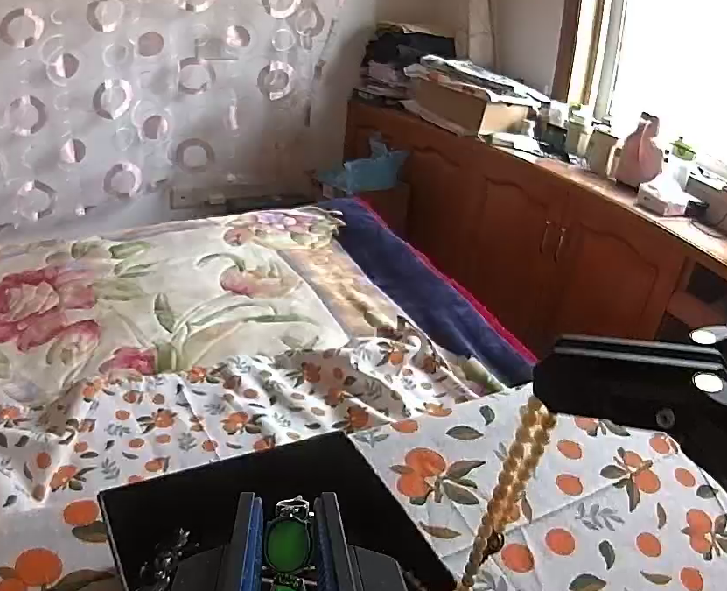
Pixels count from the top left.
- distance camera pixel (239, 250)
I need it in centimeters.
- About 120.1 centimeters.
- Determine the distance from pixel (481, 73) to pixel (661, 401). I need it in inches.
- About 72.9 inches.
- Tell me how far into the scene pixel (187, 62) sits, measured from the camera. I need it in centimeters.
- About 178.1 centimeters.
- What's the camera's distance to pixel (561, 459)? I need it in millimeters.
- About 359 millimeters.
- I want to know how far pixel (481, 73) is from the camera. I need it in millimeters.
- About 1747 millimeters.
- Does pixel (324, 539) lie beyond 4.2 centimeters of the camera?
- Yes.
